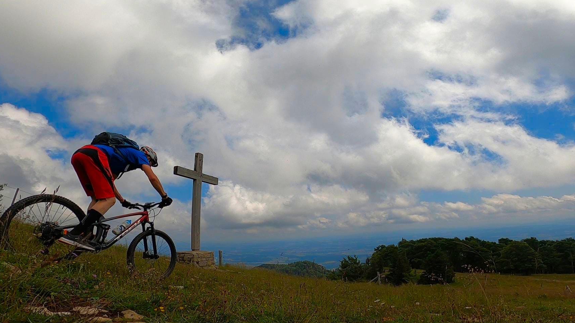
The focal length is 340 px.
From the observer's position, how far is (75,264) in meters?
4.54

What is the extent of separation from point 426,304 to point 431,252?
35.2 m

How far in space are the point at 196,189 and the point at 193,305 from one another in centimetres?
920

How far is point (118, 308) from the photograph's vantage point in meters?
3.53

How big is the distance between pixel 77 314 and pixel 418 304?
238 inches

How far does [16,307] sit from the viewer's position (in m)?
2.50

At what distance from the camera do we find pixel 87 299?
355 cm

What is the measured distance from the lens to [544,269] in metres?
31.2

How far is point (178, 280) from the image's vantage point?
6526 mm

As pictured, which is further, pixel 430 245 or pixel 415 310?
pixel 430 245

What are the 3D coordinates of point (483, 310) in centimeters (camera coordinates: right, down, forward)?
(297, 225, 515)

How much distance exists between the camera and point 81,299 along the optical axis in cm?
350

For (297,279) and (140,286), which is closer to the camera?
(140,286)

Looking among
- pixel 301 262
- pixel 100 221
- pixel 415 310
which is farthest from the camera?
pixel 301 262

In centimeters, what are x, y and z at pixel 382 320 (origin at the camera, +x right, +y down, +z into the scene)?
(129, 216, 459)

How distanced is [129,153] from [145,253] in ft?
7.04

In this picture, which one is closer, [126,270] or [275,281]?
[126,270]

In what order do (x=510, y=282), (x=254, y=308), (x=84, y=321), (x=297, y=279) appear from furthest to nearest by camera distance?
(x=297, y=279), (x=510, y=282), (x=254, y=308), (x=84, y=321)

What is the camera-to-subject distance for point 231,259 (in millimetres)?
14221

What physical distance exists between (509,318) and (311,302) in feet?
8.46

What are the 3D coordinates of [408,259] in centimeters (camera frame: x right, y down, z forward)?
(1405, 1137, 3934)

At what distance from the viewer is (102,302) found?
10.7ft

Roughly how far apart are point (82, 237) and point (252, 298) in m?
2.53
